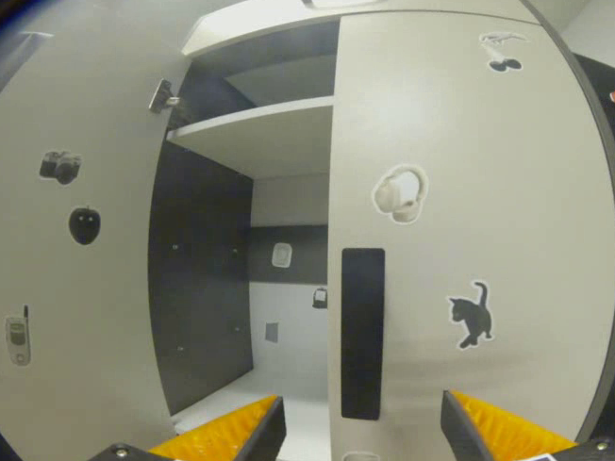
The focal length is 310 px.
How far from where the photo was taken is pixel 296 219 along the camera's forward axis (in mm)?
553

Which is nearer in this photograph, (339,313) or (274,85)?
(339,313)

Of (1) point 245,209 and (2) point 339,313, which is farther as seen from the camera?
(1) point 245,209

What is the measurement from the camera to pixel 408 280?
0.703ft

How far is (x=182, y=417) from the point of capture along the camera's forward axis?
314 mm

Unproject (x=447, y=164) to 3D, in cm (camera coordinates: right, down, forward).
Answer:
(10.8, -6.3, 21.6)

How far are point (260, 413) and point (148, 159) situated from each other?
0.323 metres

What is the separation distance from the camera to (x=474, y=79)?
0.216m

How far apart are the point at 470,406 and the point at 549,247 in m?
0.157

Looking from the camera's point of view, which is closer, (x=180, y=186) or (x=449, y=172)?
(x=449, y=172)

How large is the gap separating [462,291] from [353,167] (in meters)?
0.143

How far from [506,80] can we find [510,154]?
0.095 m

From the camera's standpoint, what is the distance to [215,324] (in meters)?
0.444

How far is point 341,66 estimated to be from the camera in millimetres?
266

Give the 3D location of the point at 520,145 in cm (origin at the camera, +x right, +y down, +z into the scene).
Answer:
(16.8, -8.8, 19.4)

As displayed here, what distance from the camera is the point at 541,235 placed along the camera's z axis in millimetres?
180

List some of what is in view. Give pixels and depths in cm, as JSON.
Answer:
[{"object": "black handle", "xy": [362, 332], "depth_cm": 18.7}]

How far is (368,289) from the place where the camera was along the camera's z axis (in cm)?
19.1
